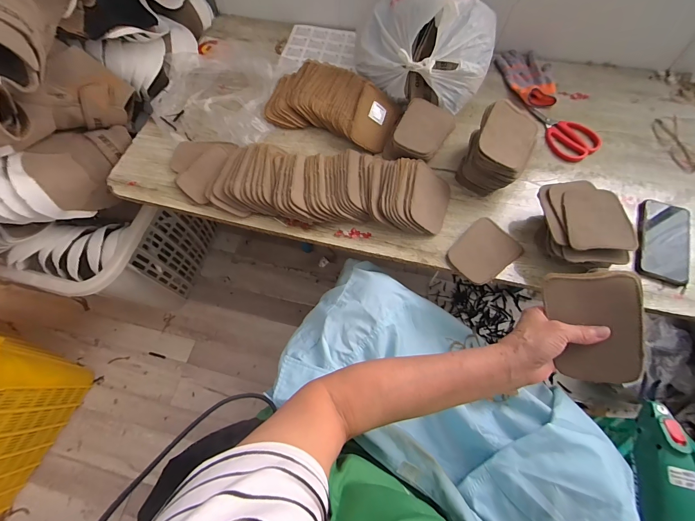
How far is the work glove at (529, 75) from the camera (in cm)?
72.4
